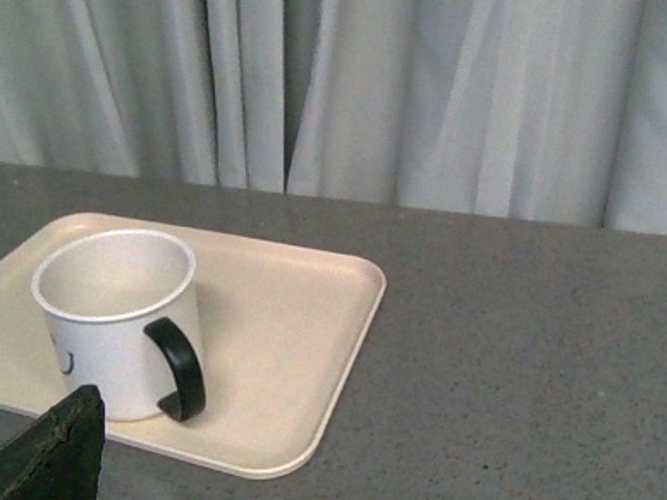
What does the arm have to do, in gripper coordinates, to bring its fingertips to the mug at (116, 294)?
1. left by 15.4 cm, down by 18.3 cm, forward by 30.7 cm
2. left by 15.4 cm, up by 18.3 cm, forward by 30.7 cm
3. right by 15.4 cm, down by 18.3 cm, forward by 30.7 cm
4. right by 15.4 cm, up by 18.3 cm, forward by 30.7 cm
1
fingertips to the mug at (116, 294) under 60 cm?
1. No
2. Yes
2
